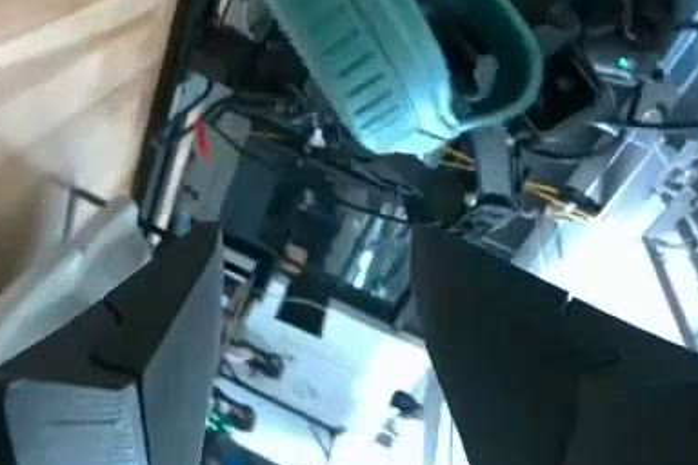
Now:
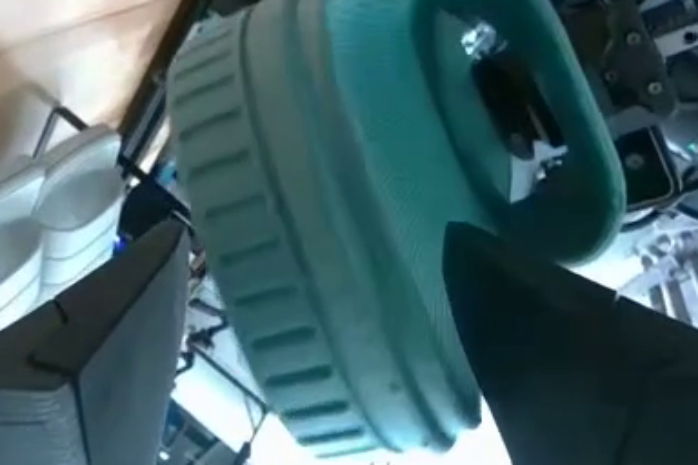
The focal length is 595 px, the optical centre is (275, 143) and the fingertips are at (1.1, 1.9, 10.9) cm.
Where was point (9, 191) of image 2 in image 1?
[56, 274]
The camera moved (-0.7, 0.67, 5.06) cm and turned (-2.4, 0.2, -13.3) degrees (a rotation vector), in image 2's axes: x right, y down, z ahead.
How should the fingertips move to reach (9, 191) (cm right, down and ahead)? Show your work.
Same point in image 1: (56, 274)
Lens distortion: small
With the camera's turn undone = (56, 274) rotated by (2.4, -0.2, 13.3) degrees = (34, 195)
Shift in x = 34 − 9 = 25 px
Pixels from centre = 34 − 275 = -241 px
Depth = (focal length × move right − pixels from centre × move ahead) / shift = (595 × (-0.7) − (-241) × 5.06) / 25 = (-416.5 − (-1219.46)) / 25 = 802.96 / 25 = 32.1 cm
Right of the camera = (x − centre x) × depth / focal length = (9 − 275) × 32.1 / 595 = -14.4 cm
Down from the camera = (y − centre y) × depth / focal length = (191 − 143) × 32.1 / 595 = 2.6 cm
From the fingertips = (right, down, depth) − fingertips = (-14.4, 2.6, 32.1) − (1.1, 1.9, 10.9) = (-15.5, 0.7, 21.2) cm
Between the fingers? no
